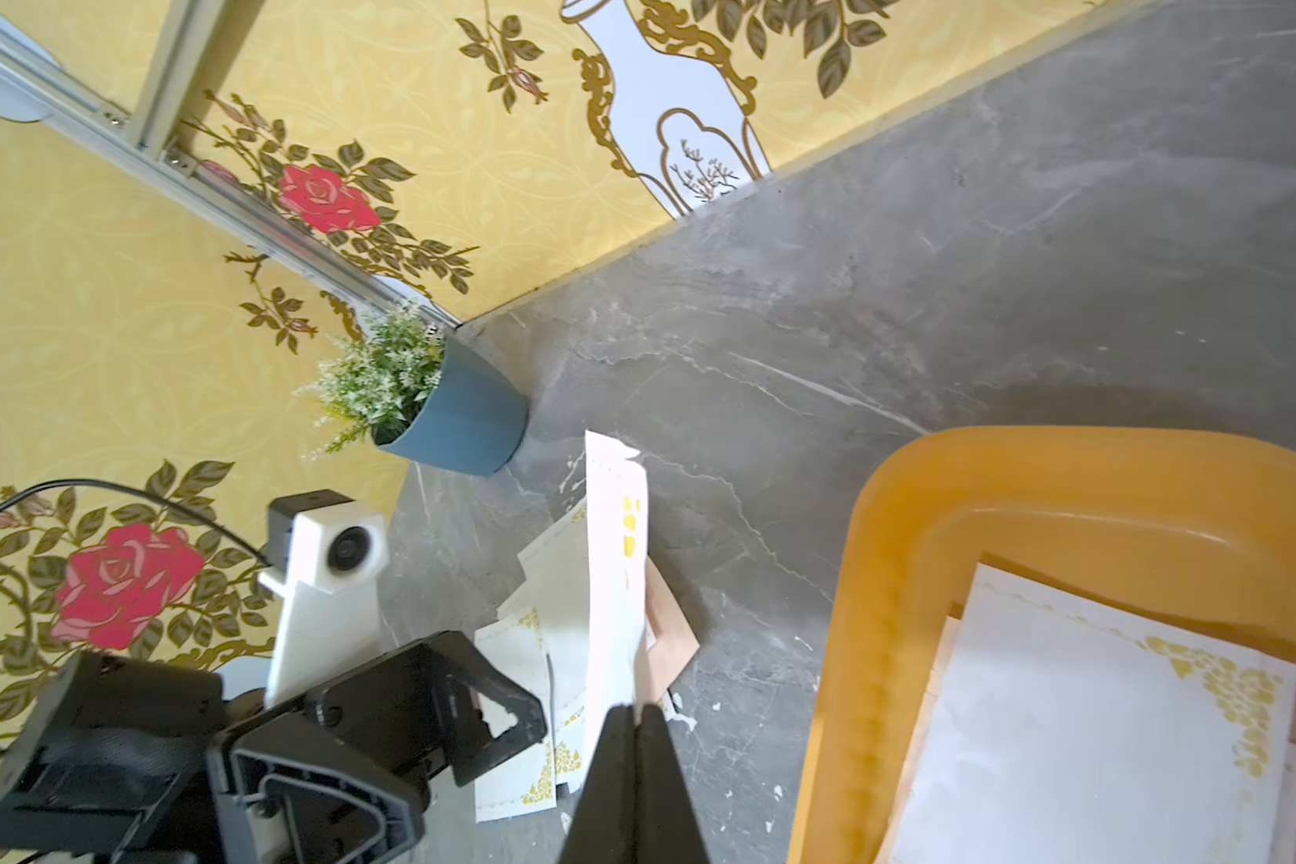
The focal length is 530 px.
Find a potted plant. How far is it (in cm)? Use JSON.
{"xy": [412, 389], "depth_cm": 50.6}
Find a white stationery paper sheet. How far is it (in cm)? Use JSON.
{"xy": [1098, 780], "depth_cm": 21.0}
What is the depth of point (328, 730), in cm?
20.2
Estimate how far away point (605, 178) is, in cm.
57.1
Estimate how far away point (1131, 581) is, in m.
0.230
